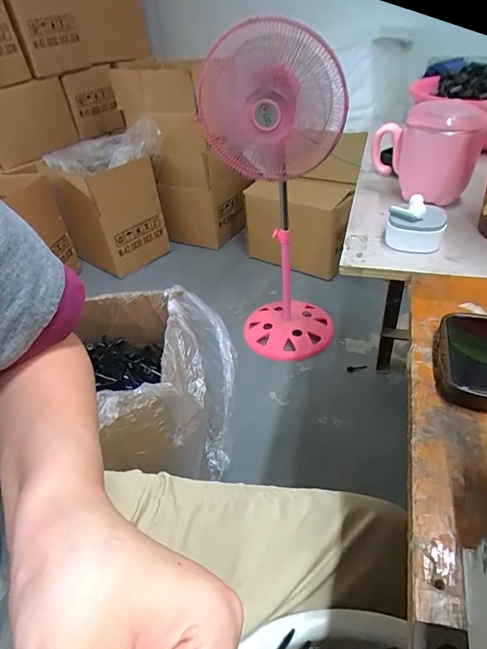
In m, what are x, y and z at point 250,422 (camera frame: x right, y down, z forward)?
(0.020, 0.266, 1.087)

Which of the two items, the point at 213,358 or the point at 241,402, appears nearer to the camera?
the point at 213,358

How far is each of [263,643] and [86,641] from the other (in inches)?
10.29

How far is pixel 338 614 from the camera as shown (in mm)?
319

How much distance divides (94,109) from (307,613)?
2.420 meters

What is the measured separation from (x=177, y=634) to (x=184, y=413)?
52.8 cm

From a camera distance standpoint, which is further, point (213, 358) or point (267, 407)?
point (267, 407)

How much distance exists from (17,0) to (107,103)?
1.747 ft

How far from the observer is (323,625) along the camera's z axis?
316 millimetres

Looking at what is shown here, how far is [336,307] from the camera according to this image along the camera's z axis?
1.640 metres

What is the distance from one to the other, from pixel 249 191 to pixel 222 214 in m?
0.297

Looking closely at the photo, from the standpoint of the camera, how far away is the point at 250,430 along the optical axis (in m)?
1.043

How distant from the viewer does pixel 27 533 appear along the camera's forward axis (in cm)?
14.0

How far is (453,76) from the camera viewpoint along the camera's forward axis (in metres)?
0.561

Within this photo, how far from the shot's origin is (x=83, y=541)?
132mm

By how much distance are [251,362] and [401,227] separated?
93.5 cm

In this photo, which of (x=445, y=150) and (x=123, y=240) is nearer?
(x=445, y=150)

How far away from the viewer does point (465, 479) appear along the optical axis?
0.691 ft

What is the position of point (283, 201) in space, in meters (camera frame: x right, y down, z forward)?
(0.112, -0.346, 1.121)

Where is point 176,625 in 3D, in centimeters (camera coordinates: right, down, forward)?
(-2.0, 9.1, 12.1)

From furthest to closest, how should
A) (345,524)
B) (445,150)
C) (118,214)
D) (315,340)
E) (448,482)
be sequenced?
(118,214) → (315,340) → (445,150) → (345,524) → (448,482)

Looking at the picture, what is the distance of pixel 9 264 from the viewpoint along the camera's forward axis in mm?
223

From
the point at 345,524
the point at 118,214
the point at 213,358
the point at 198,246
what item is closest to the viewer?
the point at 345,524
